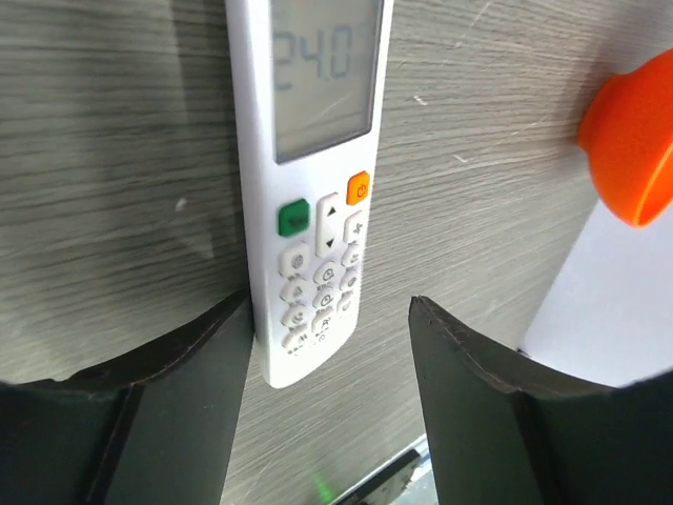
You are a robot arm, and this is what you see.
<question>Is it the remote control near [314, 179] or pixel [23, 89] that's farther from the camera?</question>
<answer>the remote control near [314, 179]</answer>
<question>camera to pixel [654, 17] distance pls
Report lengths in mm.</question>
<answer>approx. 248 millimeters</answer>
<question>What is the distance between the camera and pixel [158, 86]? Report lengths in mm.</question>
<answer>approx. 97 millimeters</answer>
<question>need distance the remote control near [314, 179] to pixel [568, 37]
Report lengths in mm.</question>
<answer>approx. 169 millimeters</answer>
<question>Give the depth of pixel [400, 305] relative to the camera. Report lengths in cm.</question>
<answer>approx. 23.0 centimeters</answer>
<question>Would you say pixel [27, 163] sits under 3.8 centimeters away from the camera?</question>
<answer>no</answer>
